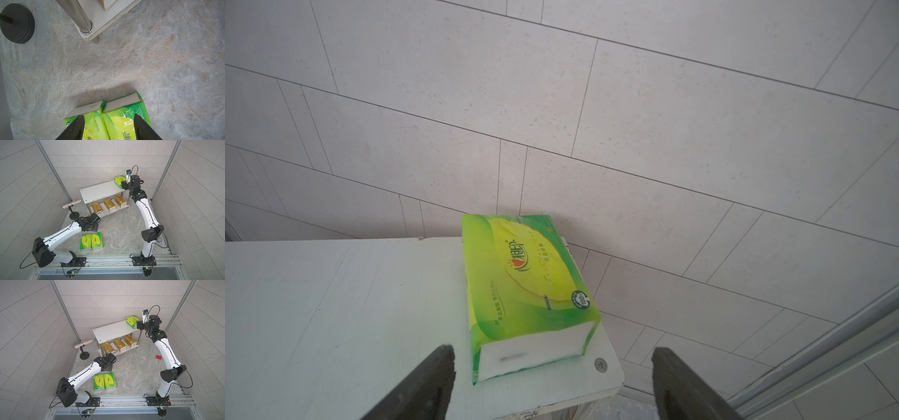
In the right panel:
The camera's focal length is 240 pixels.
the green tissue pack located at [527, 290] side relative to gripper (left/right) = left
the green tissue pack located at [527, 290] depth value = 7 inches
